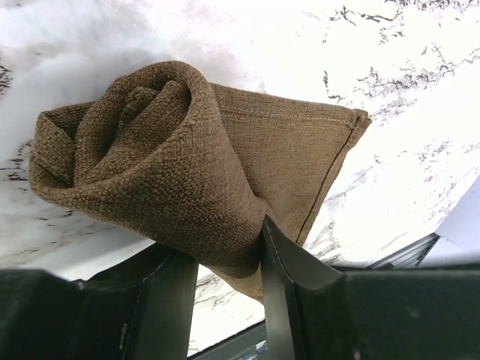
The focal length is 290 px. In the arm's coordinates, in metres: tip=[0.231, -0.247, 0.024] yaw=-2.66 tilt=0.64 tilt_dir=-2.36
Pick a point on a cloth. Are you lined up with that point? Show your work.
Cloth: at (178, 159)
Where the gripper would land if it went straight down: (216, 206)
Error right in the image ~ -0.029 m
Error up in the image ~ 0.064 m
Image right, in the arm's axes = (cos(yaw), sin(yaw)) = (cos(-2.66), sin(-2.66)) = (-0.886, -0.463)
Image up, in the arm's axes = (-sin(yaw), cos(yaw)) = (0.463, -0.886)
Move = error right * image right + error up * image up = -0.029 * (-0.886, -0.463) + 0.064 * (0.463, -0.886) = (0.055, -0.043) m
Target = tip + move = (0.231, -0.247) + (0.055, -0.043) = (0.286, -0.290) m
Length of the move = sqrt(0.055**2 + (-0.043)**2) = 0.070 m
Lined up (within 0.02 m)? 0.070 >= 0.02, so no
